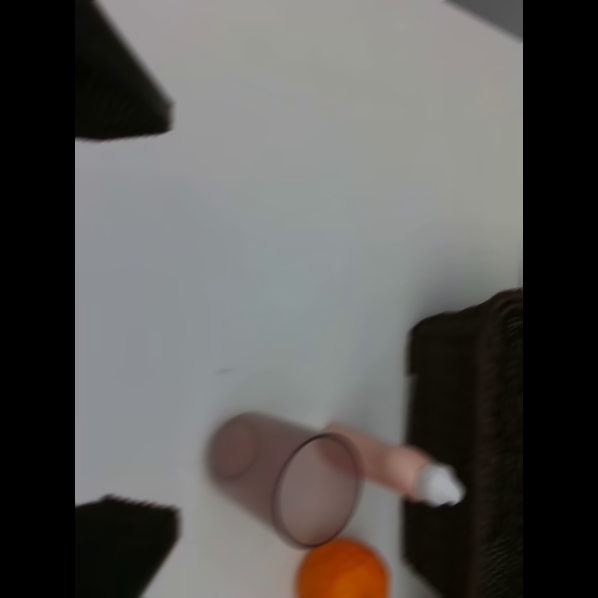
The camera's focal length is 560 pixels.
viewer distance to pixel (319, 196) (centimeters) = 45.8
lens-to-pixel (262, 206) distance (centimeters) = 42.8
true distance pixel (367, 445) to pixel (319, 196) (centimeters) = 20.0
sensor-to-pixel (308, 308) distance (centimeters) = 45.9
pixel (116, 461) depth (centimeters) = 37.3
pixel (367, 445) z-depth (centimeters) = 43.9
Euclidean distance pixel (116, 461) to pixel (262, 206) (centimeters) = 20.6
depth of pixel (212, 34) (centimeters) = 39.7
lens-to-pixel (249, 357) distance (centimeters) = 42.9
